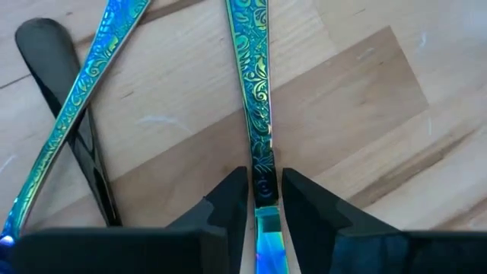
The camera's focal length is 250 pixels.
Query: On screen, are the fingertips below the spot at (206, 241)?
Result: Nope.
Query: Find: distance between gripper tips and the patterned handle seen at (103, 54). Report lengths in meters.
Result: approx 0.085m
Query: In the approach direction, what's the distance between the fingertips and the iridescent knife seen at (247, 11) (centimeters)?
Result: The iridescent knife seen at (247, 11): 2.1cm.
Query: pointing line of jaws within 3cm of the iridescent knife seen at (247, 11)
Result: Nope
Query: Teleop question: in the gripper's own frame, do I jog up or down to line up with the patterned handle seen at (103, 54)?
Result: Move the gripper up.
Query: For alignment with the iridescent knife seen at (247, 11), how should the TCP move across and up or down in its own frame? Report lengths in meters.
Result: Go 0.009m left and 0.069m up.
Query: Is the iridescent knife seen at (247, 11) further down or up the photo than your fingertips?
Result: The iridescent knife seen at (247, 11) is further up in the photo.
